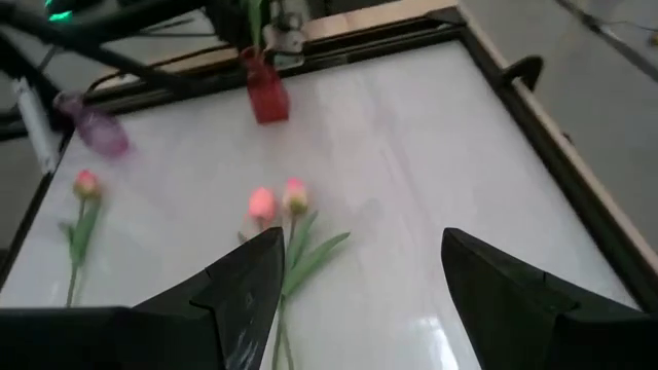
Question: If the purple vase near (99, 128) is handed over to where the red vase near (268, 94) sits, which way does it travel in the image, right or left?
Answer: right

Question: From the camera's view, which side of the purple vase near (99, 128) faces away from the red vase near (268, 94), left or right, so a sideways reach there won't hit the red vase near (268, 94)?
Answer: left

